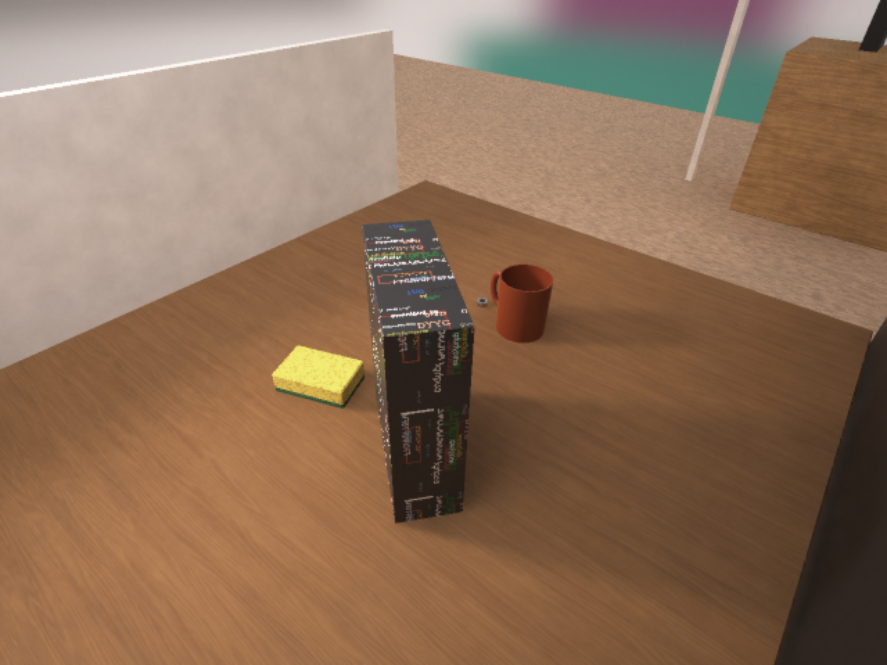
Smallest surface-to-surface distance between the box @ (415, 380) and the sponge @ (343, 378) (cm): 2.9
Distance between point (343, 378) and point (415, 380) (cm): 26.7
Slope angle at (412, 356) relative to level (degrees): 90
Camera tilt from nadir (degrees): 52
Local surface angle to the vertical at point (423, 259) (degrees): 90
